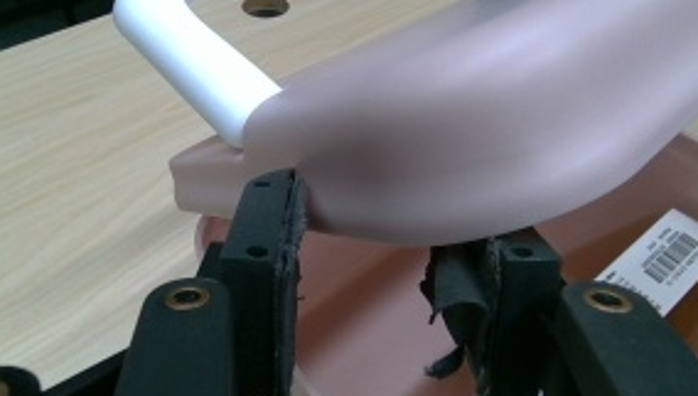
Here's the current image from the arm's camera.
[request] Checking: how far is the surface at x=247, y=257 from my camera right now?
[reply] The camera is 7.5 centimetres from the surface at x=247, y=257.
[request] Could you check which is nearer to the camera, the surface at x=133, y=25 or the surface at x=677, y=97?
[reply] It's the surface at x=677, y=97.
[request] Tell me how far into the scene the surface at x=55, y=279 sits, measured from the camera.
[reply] Roughly 31.7 centimetres from the viewpoint.
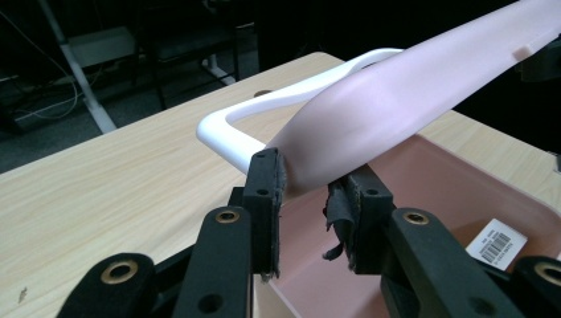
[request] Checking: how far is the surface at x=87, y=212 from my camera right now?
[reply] The camera is 37.0 centimetres from the surface at x=87, y=212.
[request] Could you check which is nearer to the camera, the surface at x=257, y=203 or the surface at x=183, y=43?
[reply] It's the surface at x=257, y=203.
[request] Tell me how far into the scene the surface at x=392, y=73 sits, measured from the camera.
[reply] Roughly 8.8 centimetres from the viewpoint.
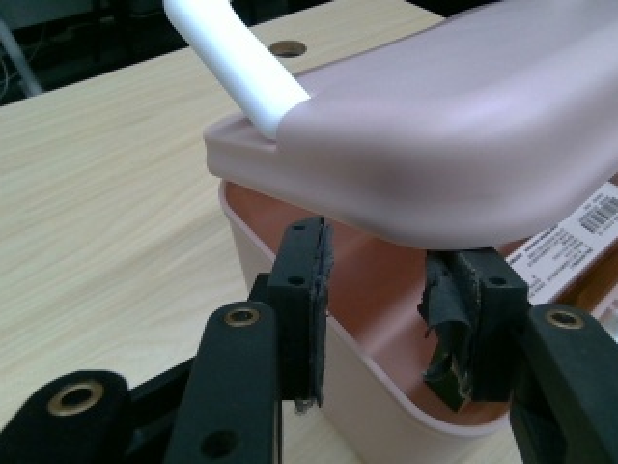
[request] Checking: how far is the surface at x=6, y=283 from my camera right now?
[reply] The camera is 31.9 centimetres from the surface at x=6, y=283.
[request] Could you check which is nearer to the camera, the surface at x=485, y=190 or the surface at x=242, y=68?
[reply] It's the surface at x=485, y=190.
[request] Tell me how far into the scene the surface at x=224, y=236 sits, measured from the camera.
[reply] Roughly 34.4 centimetres from the viewpoint.
